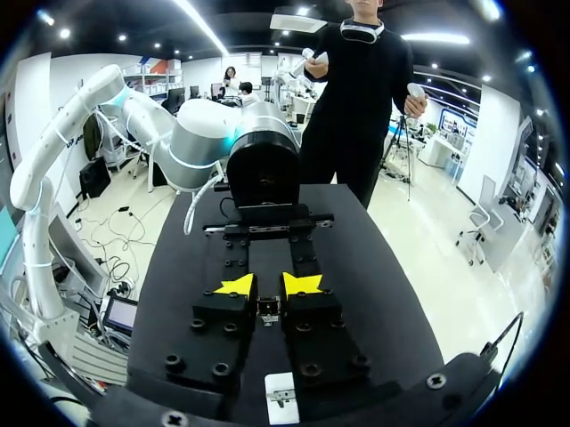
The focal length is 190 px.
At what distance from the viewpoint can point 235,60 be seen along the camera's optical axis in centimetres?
449.0

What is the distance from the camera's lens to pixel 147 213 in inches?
67.02

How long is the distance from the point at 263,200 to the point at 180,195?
22.83 inches

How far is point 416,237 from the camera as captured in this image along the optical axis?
155.8 cm

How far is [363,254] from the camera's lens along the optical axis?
454 mm

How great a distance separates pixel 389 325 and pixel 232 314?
1.311 ft

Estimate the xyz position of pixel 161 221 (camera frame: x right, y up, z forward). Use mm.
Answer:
(-1117, -129, 1626)

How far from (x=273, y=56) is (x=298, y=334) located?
21.203 ft

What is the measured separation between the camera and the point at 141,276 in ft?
3.658

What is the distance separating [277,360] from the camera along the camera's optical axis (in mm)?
258

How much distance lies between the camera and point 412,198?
6.985ft

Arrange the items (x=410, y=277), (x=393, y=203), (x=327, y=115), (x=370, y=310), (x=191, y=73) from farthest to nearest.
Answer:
1. (x=191, y=73)
2. (x=393, y=203)
3. (x=410, y=277)
4. (x=327, y=115)
5. (x=370, y=310)

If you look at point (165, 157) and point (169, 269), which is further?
point (169, 269)

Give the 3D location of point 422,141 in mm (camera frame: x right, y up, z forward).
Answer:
(2286, 1026, 2110)

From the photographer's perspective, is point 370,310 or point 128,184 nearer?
point 370,310

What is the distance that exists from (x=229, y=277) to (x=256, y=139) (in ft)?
0.383

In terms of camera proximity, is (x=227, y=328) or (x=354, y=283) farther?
(x=354, y=283)

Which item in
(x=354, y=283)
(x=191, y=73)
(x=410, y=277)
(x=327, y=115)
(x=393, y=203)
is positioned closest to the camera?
(x=354, y=283)

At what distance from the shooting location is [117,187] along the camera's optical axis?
2088mm

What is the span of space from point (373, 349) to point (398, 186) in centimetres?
275.0

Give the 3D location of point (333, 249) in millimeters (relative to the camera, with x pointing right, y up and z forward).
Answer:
(155, -109, 471)

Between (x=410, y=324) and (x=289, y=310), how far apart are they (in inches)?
16.49

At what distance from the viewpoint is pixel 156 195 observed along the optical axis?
1956mm
